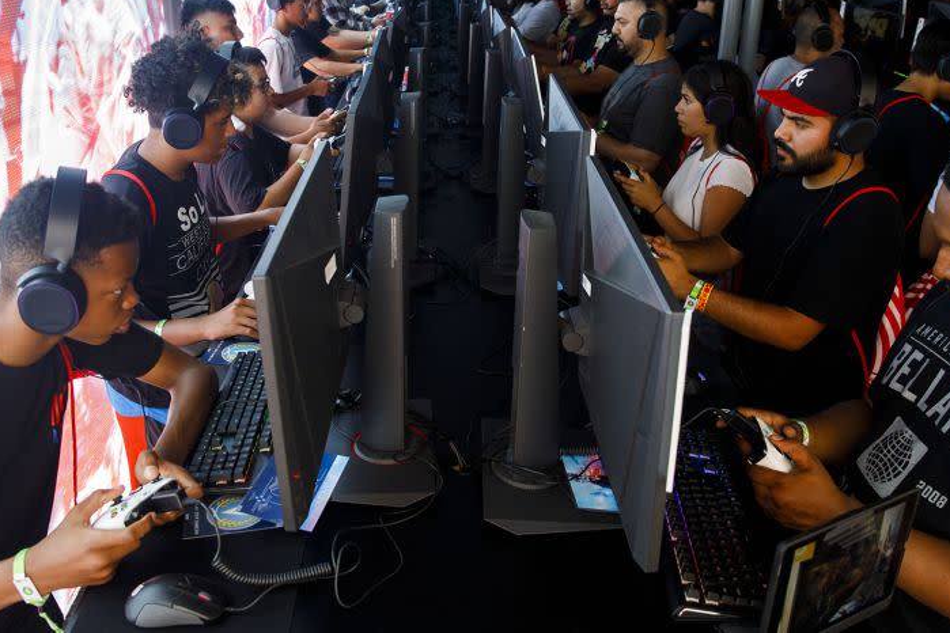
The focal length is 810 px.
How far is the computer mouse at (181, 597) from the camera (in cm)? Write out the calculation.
Edge pixels: (124, 608), (224, 600)
Physical size ≈ 16.0 cm
Size in pixels = √((224 - 124)² + (608 - 600)²) = 100 px
Distance = focal length × physical size / size in pixels = 810 × 16.0 / 100 = 129.6 cm
